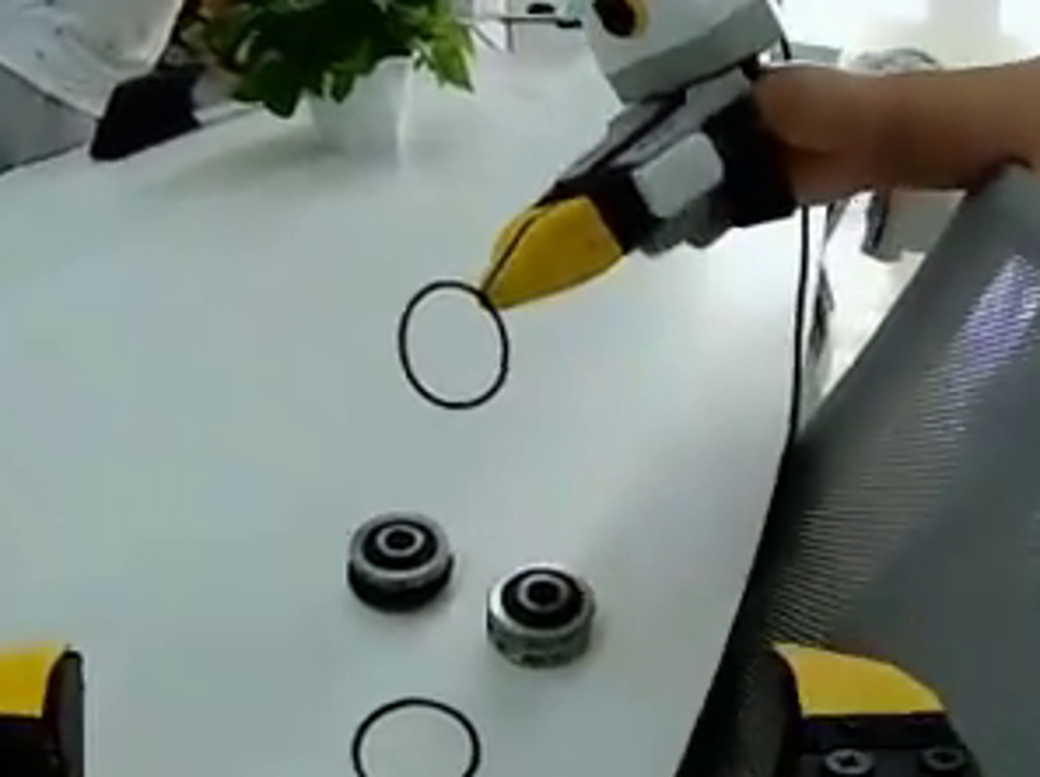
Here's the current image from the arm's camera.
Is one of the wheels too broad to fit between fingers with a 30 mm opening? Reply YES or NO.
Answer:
YES
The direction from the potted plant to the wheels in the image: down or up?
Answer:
down
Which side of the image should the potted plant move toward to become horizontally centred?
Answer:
right
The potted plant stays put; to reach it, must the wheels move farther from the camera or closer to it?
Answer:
farther
